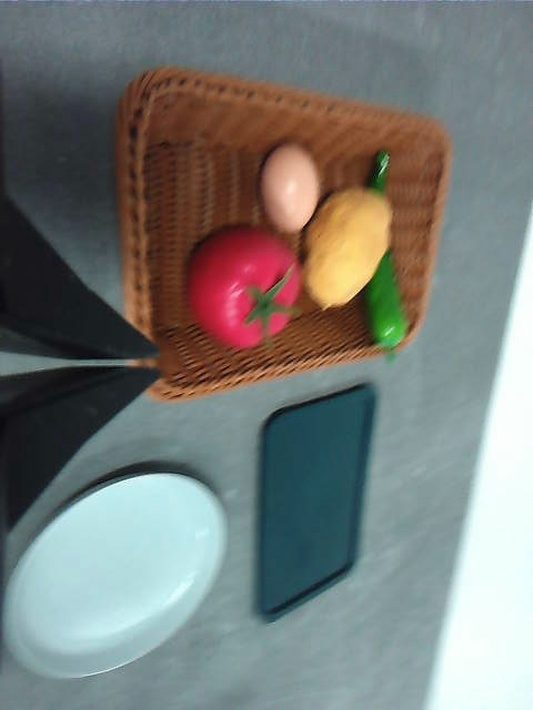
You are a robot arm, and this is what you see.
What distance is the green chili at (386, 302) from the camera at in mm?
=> Approx. 439 millimeters
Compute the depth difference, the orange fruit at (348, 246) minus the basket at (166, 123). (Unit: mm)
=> Approx. 71 millimeters
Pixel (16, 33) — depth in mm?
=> Approx. 274 millimeters
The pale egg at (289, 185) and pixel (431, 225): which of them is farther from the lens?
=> Pixel (431, 225)
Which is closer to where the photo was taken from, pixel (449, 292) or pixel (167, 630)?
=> Pixel (167, 630)
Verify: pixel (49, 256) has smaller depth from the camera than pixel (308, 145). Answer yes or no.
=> Yes
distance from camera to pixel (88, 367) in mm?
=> Approx. 118 millimeters
